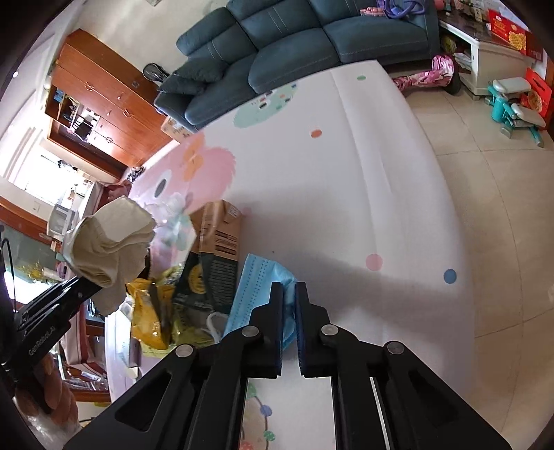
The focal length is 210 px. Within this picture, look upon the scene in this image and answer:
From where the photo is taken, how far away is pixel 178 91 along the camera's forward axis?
126.8cm

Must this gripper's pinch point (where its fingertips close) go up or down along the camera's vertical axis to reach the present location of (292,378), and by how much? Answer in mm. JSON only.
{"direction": "down", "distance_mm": 85}

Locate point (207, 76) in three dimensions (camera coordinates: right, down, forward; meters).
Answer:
(-0.609, -1.260, 1.257)

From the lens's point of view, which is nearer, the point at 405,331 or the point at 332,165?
the point at 405,331

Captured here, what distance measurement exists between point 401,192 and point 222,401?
0.188 meters

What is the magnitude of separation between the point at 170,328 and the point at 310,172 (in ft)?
0.752

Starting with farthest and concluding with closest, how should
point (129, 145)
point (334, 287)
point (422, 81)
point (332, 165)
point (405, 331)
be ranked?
point (129, 145) → point (422, 81) → point (332, 165) → point (334, 287) → point (405, 331)

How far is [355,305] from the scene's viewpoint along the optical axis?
0.502 feet

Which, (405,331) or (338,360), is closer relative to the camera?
(338,360)

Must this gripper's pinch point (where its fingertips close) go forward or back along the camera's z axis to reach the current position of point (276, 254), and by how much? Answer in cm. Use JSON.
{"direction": "forward", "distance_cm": 7.0}

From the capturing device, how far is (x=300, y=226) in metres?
0.199

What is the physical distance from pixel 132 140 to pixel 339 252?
11.566 feet

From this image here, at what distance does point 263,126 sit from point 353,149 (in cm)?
14.5

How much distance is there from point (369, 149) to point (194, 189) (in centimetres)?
25.4

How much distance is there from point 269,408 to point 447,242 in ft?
0.689

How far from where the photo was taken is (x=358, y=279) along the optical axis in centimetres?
15.9

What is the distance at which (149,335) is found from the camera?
0.195 m

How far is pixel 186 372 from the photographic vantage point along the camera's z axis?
0.051m

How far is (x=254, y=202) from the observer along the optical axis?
234mm

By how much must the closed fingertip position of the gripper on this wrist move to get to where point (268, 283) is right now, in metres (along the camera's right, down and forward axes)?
(-0.012, -0.005, 0.007)

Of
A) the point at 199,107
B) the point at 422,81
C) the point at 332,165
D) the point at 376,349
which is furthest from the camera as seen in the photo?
the point at 199,107

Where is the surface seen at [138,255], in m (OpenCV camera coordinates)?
(-0.137, 0.019, 0.165)

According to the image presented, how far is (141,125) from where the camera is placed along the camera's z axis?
2139 millimetres

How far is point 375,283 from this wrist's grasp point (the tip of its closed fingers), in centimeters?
7.3

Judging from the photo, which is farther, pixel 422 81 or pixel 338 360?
pixel 422 81

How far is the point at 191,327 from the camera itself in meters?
0.198

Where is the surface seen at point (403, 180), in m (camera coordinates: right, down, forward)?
(0.107, -0.049, 0.165)
